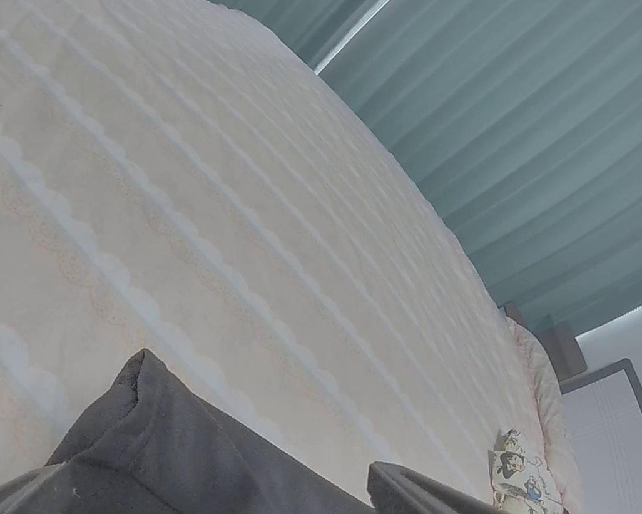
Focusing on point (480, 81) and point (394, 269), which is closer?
point (394, 269)

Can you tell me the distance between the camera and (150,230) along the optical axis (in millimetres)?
207

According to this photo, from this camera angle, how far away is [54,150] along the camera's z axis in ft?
0.58

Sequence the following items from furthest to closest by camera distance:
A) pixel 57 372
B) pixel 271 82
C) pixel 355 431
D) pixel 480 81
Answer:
pixel 480 81, pixel 271 82, pixel 355 431, pixel 57 372

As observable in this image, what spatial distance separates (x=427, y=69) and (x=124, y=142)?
137.3 cm

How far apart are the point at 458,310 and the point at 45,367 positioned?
30.27 inches

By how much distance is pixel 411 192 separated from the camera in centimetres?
102.6

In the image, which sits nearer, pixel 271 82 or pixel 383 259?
pixel 383 259

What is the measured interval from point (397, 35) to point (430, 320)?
3.963ft

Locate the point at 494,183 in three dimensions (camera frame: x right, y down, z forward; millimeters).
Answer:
(764, -327, 1421)

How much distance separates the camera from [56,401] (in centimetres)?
10.5

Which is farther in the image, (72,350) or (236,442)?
(236,442)

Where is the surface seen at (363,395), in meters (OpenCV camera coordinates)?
(0.044, 0.127, 0.295)

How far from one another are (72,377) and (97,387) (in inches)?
0.55

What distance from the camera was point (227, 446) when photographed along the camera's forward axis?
0.508ft

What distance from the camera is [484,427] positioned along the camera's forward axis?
53.9 cm

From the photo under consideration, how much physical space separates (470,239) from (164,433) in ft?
5.38

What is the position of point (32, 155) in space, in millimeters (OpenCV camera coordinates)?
(-185, -79, 161)

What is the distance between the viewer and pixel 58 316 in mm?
127

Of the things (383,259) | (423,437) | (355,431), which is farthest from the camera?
(383,259)

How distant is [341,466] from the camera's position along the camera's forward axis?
0.746 ft

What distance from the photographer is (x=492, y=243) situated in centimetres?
154.5

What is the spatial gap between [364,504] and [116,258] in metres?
0.25
